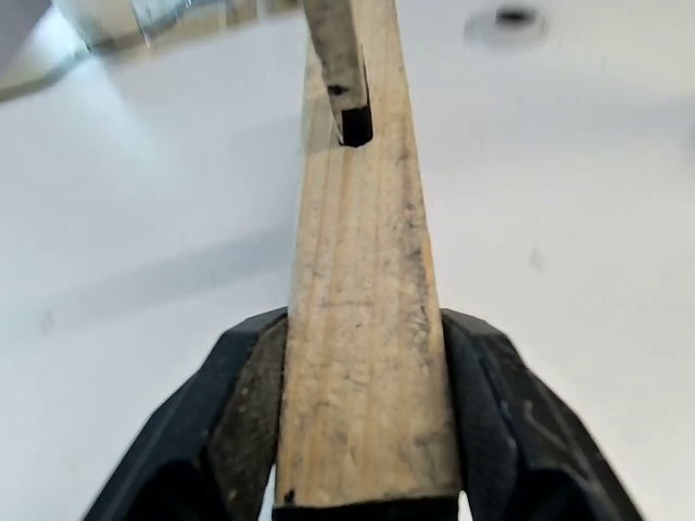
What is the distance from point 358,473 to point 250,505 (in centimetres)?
2.1

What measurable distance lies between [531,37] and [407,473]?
0.308 meters

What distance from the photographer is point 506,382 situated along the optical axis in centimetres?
6.1

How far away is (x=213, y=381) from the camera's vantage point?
0.062 metres

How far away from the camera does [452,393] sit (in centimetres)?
7.5

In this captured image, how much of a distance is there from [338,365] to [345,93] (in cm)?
8.2

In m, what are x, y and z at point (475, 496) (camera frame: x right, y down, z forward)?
(0.022, 0.040, 0.062)

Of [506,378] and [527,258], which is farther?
[527,258]

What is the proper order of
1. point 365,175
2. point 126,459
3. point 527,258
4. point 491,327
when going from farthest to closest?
1. point 527,258
2. point 365,175
3. point 491,327
4. point 126,459

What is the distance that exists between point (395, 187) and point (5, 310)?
222mm

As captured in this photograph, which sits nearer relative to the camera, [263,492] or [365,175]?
[263,492]

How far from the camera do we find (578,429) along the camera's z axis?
5.7 cm

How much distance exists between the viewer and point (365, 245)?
0.094 metres

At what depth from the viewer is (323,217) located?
9.9cm

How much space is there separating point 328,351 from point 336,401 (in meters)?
0.012

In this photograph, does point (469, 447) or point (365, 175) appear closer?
point (469, 447)

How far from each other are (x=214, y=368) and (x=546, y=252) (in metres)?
0.143

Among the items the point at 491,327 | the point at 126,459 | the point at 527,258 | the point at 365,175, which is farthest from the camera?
the point at 527,258

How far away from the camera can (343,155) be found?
0.109 meters

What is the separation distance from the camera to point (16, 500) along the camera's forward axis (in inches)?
4.87

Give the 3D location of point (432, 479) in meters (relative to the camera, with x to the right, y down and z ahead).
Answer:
(0.015, 0.039, 0.067)

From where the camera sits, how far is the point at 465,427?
0.224ft

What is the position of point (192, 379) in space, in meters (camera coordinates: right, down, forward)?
(-0.031, 0.018, 0.062)
